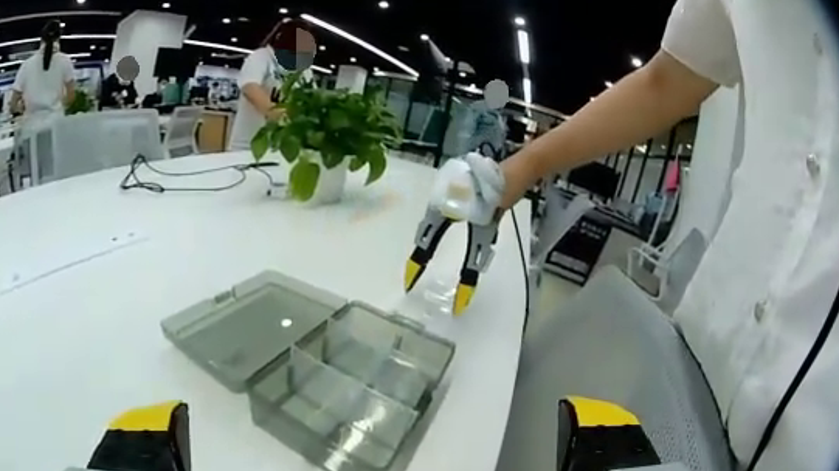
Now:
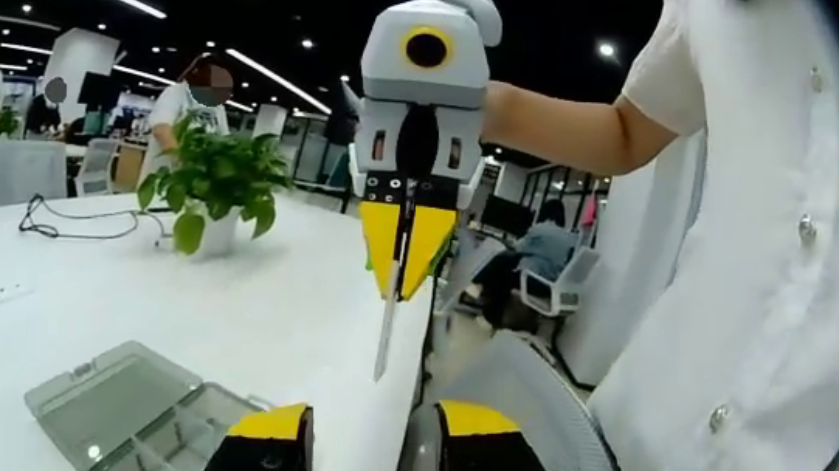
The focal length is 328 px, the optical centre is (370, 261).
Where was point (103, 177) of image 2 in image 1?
[188, 142]
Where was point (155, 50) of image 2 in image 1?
[226, 21]
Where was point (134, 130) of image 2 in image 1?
[211, 99]
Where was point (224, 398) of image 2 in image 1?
[369, 316]
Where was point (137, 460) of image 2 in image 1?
[288, 372]
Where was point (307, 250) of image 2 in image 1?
[412, 199]
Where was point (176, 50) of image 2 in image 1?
[248, 20]
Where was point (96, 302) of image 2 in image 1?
[220, 243]
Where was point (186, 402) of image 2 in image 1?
[338, 316]
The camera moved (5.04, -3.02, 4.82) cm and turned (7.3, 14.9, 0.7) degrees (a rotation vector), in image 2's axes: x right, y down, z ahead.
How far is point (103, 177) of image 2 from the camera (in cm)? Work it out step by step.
Match in image 1: (188, 142)
Lens distortion: too large to triangulate
Depth: about 206.1 cm
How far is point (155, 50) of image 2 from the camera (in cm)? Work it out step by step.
Match in image 1: (226, 21)
Lens distortion: too large to triangulate
Depth: about 371.6 cm
